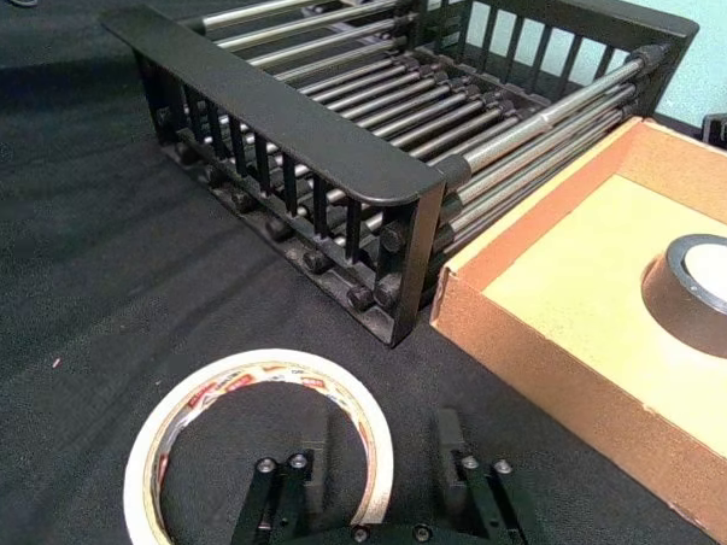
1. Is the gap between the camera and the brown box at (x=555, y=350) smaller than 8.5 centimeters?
no
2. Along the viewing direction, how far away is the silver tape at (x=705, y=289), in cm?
around 20.7 centimeters
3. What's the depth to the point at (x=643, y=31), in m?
around 0.282 meters
